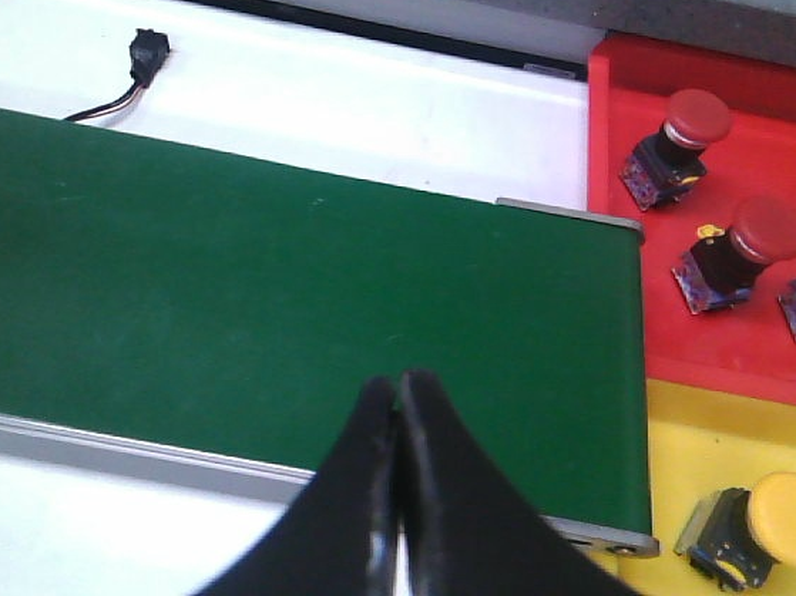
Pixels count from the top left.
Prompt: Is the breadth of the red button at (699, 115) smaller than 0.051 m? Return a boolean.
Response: True

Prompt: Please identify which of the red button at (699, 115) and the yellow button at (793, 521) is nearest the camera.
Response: The yellow button

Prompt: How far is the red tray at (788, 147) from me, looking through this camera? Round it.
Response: 49 cm

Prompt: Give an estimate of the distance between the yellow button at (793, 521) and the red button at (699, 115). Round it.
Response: 21 cm

